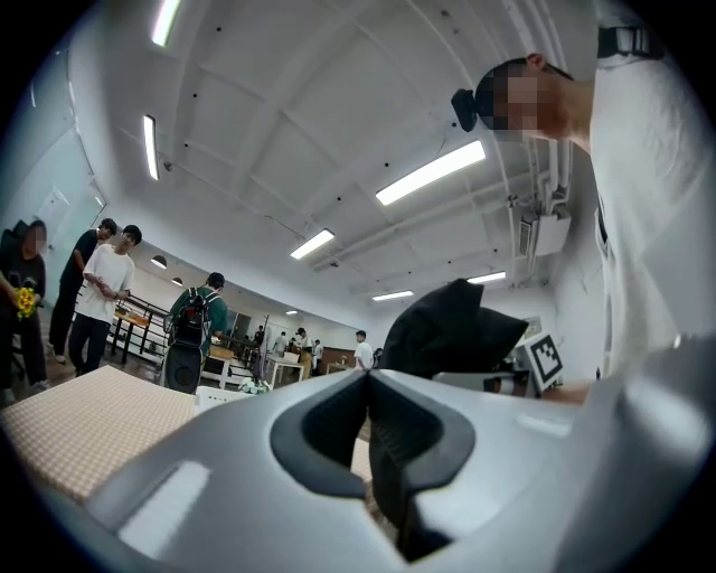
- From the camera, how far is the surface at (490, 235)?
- Approx. 8.6 feet.
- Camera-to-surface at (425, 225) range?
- Approx. 8.8 feet.
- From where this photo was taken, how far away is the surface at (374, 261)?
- Approx. 13.0 feet.
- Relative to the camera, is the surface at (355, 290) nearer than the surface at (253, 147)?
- Nope.
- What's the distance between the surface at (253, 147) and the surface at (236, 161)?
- Approx. 1.6 feet.
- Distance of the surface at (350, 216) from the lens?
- Approx. 9.9 feet.
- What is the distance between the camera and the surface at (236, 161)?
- Approx. 6.9 feet.
